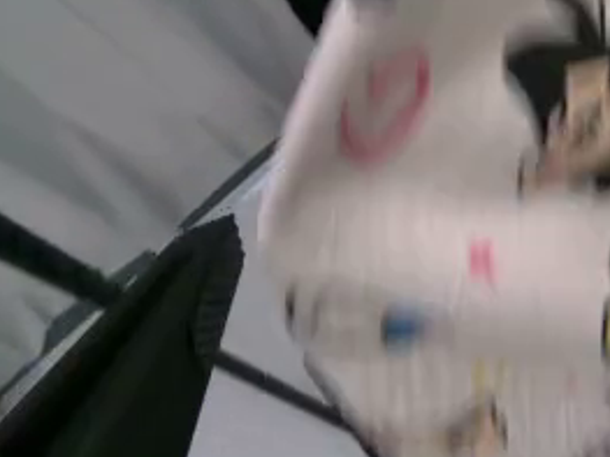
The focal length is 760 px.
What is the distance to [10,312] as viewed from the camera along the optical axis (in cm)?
173.0

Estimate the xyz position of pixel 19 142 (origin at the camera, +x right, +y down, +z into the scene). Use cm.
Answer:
(-49.5, -15.1, 149.0)

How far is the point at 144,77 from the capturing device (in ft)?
5.113

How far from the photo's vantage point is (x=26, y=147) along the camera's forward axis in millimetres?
1500

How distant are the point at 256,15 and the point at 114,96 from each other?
314 millimetres

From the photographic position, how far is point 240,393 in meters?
1.452

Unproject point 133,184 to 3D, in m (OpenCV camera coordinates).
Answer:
(-0.334, -0.087, 1.640)

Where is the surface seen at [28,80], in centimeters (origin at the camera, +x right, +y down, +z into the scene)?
(-47.5, -26.2, 148.0)

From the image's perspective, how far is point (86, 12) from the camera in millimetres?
1443

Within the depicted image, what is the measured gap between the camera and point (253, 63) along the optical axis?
158.0cm

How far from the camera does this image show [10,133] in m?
1.475

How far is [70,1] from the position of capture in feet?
4.666

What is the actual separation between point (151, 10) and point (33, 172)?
1.205 ft

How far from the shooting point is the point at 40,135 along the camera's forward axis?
1.517m
